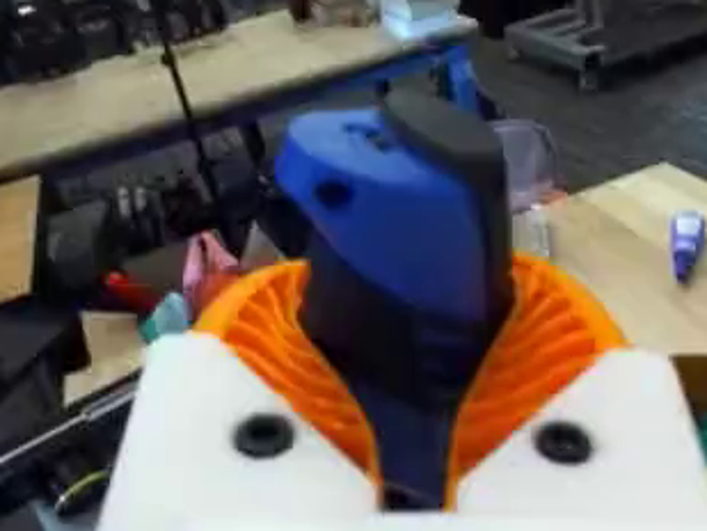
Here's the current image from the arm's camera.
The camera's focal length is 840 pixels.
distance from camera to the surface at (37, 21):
2.587 m
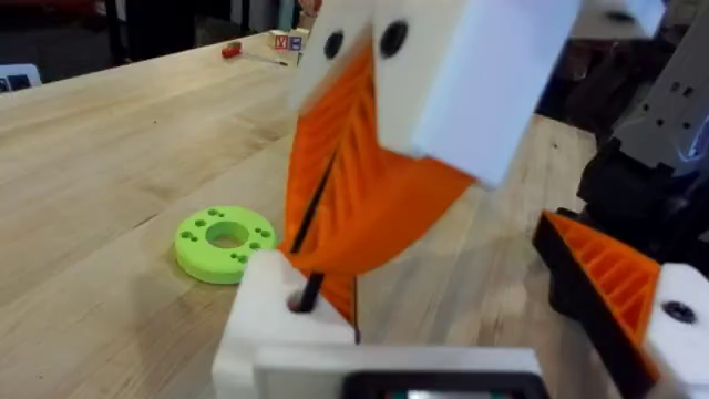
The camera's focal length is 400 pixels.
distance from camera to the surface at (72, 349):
0.276 m
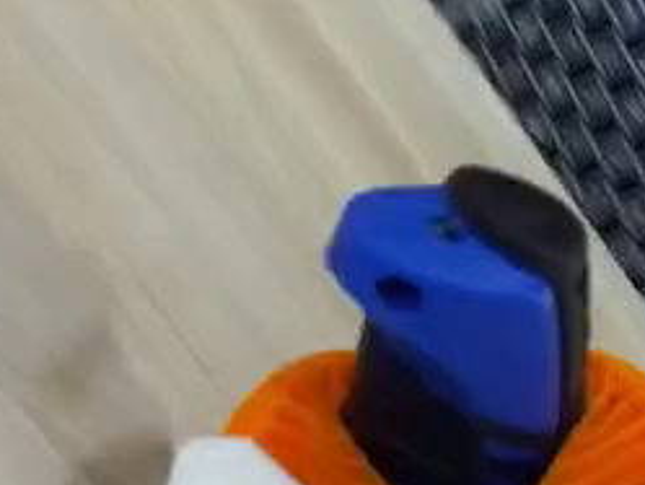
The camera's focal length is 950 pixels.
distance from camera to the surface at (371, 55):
0.495 m
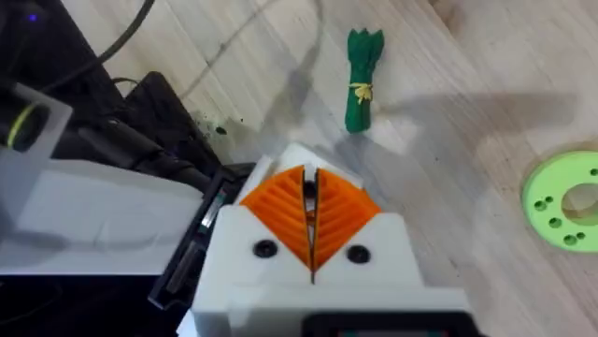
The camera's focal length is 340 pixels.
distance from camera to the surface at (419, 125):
0.344 m
